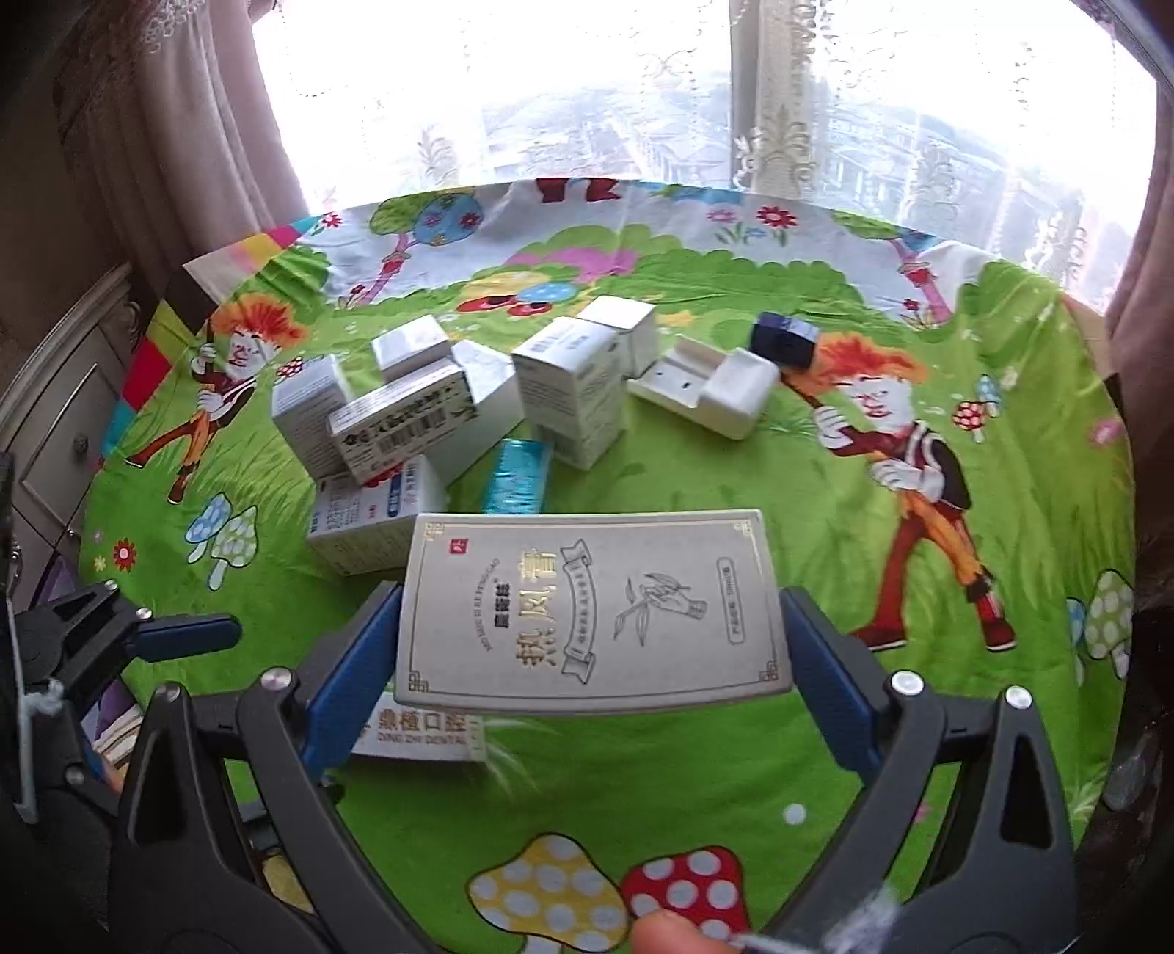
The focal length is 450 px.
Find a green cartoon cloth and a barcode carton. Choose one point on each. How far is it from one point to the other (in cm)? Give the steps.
Green cartoon cloth: at (939, 481), depth ≈ 22.1 cm
Barcode carton: at (569, 369), depth ≈ 20.2 cm
Difference across the image ≈ 23.4 cm
Depth difference = 22.1 - 20.2 = 1.9 cm
Distance = √(difference across the image² + depth difference²) = √(23.4² + 1.9²) = 23.5 cm
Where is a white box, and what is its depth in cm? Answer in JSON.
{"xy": [360, 528], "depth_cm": 19.1}
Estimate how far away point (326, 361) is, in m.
0.207
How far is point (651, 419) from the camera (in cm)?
27.3
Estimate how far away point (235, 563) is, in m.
0.222
